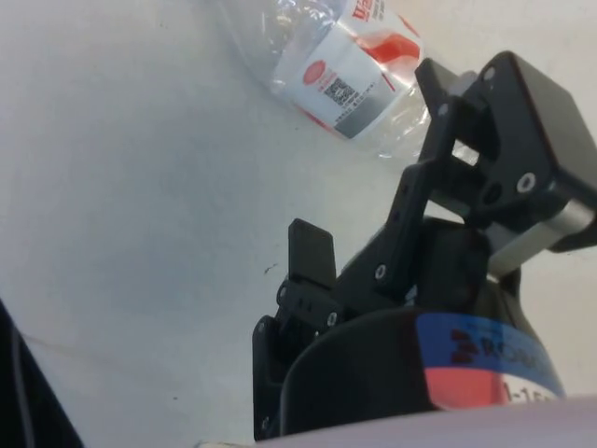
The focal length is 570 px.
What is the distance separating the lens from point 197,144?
370 mm

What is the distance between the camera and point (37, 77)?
342 millimetres

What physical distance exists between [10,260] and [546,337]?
0.447 metres

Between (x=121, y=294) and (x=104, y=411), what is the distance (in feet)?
0.621

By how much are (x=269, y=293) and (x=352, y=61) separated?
243 mm

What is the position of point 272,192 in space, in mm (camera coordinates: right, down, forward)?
(-19, -29, 395)

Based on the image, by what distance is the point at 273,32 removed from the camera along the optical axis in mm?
262

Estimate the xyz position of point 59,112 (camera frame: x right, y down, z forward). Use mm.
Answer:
(-151, -76, 357)

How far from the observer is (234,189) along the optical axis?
393 millimetres

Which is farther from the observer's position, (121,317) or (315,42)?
(121,317)

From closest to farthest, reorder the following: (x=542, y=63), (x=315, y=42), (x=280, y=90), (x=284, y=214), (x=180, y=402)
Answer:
(x=315, y=42) < (x=280, y=90) < (x=542, y=63) < (x=284, y=214) < (x=180, y=402)

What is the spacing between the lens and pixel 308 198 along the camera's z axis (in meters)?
0.397

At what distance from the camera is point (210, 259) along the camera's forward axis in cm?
44.1

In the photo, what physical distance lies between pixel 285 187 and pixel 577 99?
0.620 feet

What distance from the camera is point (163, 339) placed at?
20.11 inches

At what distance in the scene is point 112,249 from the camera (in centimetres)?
43.7

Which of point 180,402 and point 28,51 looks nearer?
point 28,51

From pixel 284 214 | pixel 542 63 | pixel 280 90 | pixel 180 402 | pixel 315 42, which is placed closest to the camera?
pixel 315 42

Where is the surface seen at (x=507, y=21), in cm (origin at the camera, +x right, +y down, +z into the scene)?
(11.3, -11.6, 31.2)

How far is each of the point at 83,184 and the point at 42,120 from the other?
0.169 ft

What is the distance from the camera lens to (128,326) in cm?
49.9

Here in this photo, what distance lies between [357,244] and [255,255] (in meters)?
0.079

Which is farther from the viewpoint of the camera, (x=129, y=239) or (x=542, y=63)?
(x=129, y=239)
